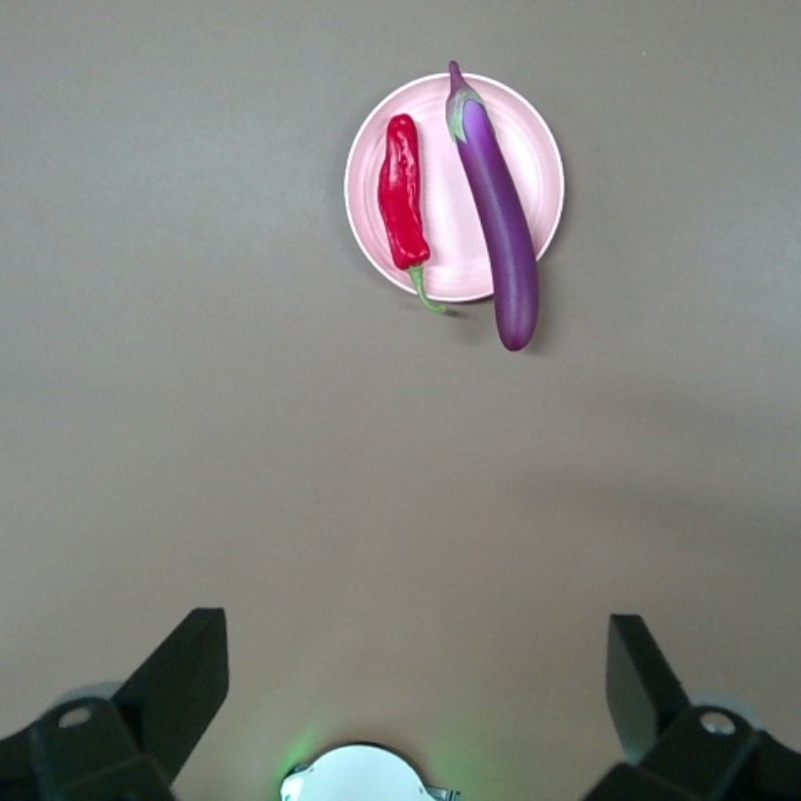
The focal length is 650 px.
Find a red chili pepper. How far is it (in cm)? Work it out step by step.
Location: (399, 174)
Edges: (390, 120), (418, 293)
Span in the image = sqrt((418 - 390)^2 + (293 - 120)^2) = 175 px
True span: about 15.3 cm
Distance from the camera = focal length * true span / span in the image = 650 * 15.3 / 175 = 56.8 cm
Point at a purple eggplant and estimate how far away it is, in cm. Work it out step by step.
Location: (511, 251)
Edges: (464, 79), (528, 339)
Span in the image = sqrt((528 - 464)^2 + (339 - 79)^2) = 268 px
True span: about 22.9 cm
Distance from the camera = focal length * true span / span in the image = 650 * 22.9 / 268 = 55.5 cm
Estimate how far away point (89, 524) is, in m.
0.693
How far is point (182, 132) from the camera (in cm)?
60.7
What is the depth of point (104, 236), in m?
0.630
